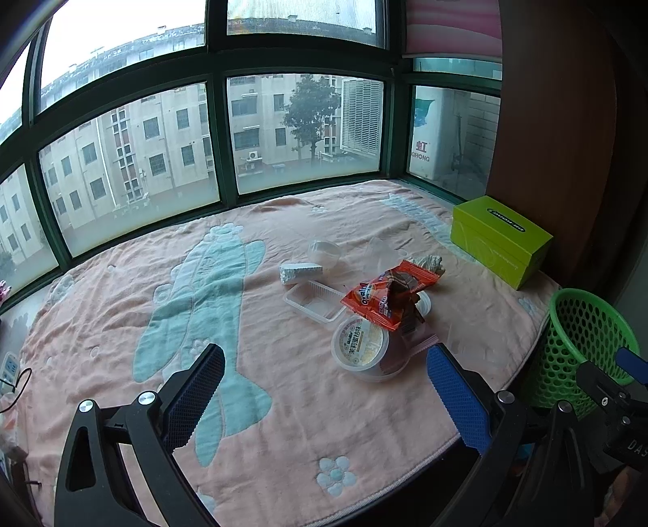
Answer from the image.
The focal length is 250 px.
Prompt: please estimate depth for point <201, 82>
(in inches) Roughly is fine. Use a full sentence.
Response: The camera is separated from point <201, 82> by 18 inches.

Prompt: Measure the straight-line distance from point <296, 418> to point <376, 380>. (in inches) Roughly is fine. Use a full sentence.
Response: The distance separating point <296, 418> and point <376, 380> is roughly 4 inches.

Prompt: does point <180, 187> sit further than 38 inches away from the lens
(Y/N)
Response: N

